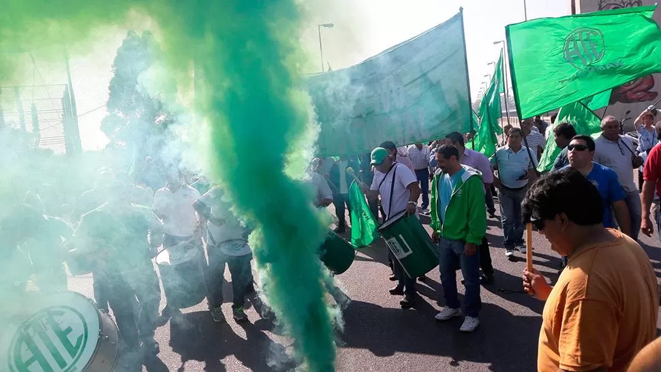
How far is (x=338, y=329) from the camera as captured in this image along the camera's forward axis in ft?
16.4

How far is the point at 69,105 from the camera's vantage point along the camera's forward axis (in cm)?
405

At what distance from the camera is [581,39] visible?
5797 millimetres

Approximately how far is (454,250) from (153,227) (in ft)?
9.95

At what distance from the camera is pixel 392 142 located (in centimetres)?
552

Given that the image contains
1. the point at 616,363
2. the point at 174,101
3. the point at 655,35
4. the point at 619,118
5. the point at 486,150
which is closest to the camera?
the point at 616,363

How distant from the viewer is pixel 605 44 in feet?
19.2

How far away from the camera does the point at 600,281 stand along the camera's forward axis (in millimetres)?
1631

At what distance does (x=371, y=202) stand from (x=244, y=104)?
11.8 ft

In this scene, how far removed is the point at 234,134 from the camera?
279 cm

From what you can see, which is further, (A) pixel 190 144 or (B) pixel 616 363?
(A) pixel 190 144

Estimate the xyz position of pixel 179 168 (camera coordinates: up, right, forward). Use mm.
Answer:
(203, -1761, 5500)

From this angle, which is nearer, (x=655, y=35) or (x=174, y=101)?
(x=174, y=101)

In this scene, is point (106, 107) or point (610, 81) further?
point (610, 81)

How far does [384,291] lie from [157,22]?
175 inches

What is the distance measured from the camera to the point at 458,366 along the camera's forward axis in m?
3.96

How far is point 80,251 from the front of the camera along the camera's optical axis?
4375mm

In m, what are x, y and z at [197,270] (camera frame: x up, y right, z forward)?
(-0.92, -1.44, 5.10)

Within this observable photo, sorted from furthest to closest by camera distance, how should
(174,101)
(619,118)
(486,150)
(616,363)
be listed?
(619,118)
(486,150)
(174,101)
(616,363)

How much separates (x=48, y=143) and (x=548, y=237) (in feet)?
16.5

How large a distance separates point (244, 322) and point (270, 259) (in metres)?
2.81

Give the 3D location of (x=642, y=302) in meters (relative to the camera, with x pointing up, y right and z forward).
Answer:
(-0.41, 1.10, 1.66)

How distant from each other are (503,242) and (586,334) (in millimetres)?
6449
